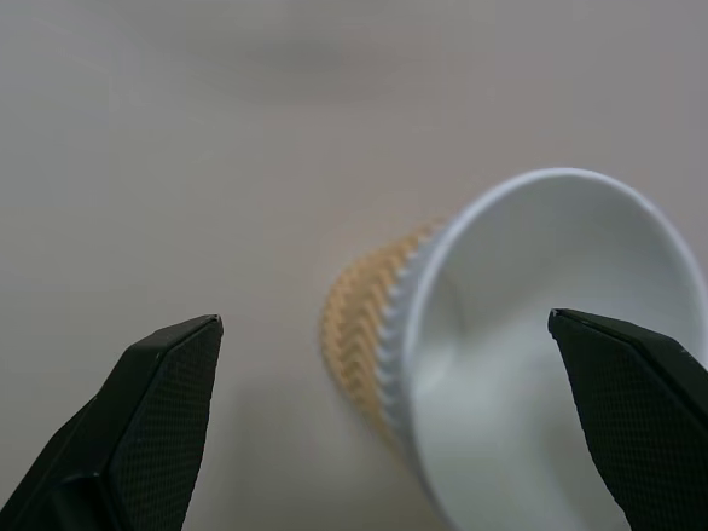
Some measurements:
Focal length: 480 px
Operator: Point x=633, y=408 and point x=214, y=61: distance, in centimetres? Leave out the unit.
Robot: 14.9
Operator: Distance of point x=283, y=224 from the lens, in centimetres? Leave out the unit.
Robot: 16.1
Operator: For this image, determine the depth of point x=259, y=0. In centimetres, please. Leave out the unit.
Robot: 15.9
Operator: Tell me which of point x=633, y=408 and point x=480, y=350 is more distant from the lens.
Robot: point x=480, y=350
